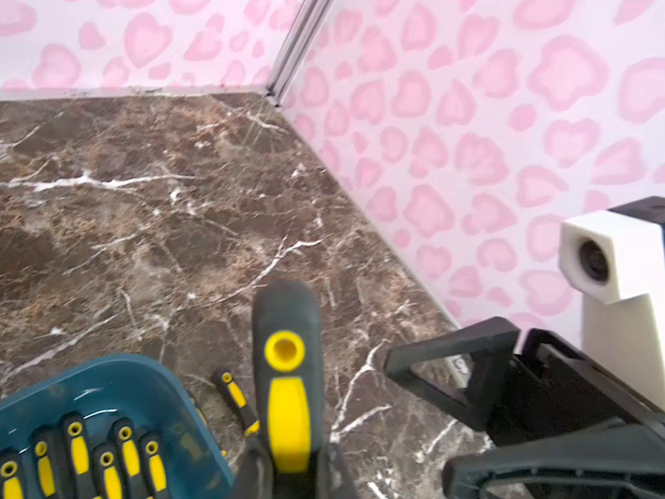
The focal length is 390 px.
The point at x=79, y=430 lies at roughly twenty-seven centimetres from the camera.
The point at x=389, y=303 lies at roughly fifty-seven centimetres from the camera.
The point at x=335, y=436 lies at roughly forty centimetres from the camera.
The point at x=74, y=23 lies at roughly forty-three centimetres from the camera.
